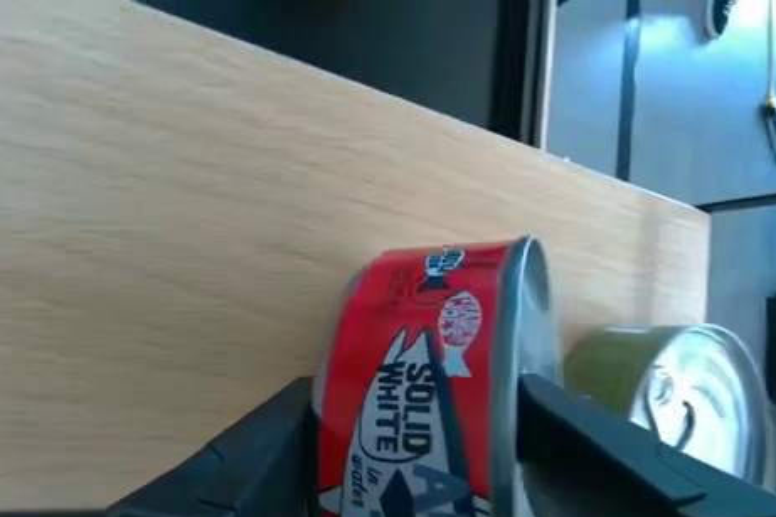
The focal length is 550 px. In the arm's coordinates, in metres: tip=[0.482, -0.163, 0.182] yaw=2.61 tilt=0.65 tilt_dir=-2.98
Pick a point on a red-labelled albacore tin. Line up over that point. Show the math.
Red-labelled albacore tin: at (433, 421)
Where the gripper would land: (333, 378)
Gap right in the image ≈ -0.016 m, ignoring height (the point only appears right of the landing spot because of the viewpoint)
Gap up in the image ≈ 0.000 m
Image right, in the arm's axes = (cos(yaw), sin(yaw)) = (cos(2.61), sin(2.61)) = (-0.862, 0.507)
Image up, in the arm's axes = (-sin(yaw), cos(yaw)) = (-0.507, -0.862)
Move = gap right * image right + gap up * image up = -0.016 * (-0.862, 0.507) + 0.000 * (-0.507, -0.862) = (0.014, -0.008) m
Goal = tip + move = (0.482, -0.163) + (0.014, -0.008) = (0.496, -0.171) m
Length of the move = sqrt(0.014^2 + (-0.008)^2) = 0.016 m
Lined up before the move (within 0.02 m)? 0.016 < 0.02, so yes
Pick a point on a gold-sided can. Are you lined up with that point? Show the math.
Gold-sided can: at (665, 396)
Where the gripper would land: (333, 378)
Gap right in the image ≈ 0.101 m
Gap up in the image ≈ -0.009 m
Image right, in the arm's axes = (cos(yaw), sin(yaw)) = (cos(2.61), sin(2.61)) = (-0.862, 0.507)
Image up, in the arm's axes = (-sin(yaw), cos(yaw)) = (-0.507, -0.862)
Move = gap right * image right + gap up * image up = 0.101 * (-0.862, 0.507) + (-0.009) * (-0.507, -0.862) = (-0.082, 0.059) m
Goal = tip + move = (0.482, -0.163) + (-0.082, 0.059) = (0.400, -0.104) m
Length of the move = sqrt((-0.082)^2 + 0.059^2) = 0.101 m
Lined up (within 0.02 m)? 0.101 >= 0.02, so no
